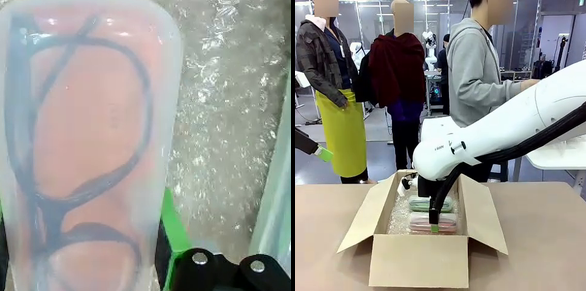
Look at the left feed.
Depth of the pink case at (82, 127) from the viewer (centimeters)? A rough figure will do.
12
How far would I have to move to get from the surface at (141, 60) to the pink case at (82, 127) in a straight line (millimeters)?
28
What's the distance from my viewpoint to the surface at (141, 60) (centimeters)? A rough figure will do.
11
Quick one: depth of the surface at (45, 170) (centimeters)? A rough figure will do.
12
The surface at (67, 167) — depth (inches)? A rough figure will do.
5
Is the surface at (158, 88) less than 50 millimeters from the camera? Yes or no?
no
